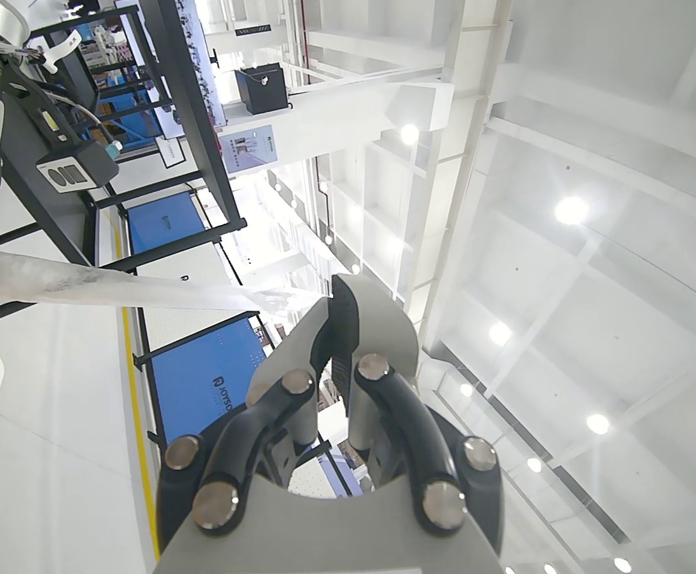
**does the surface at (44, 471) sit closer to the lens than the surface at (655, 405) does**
Yes

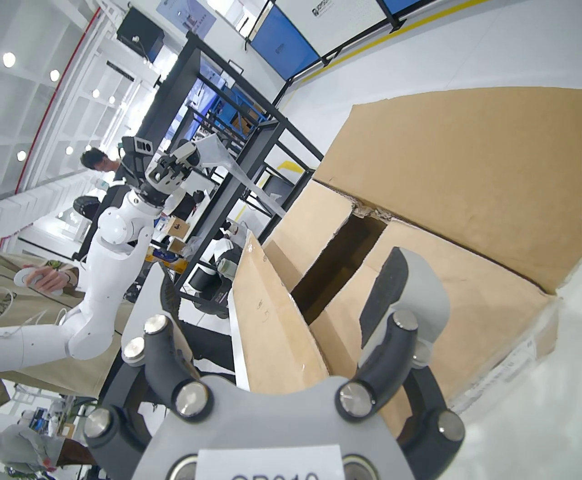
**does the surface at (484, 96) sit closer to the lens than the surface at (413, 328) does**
No

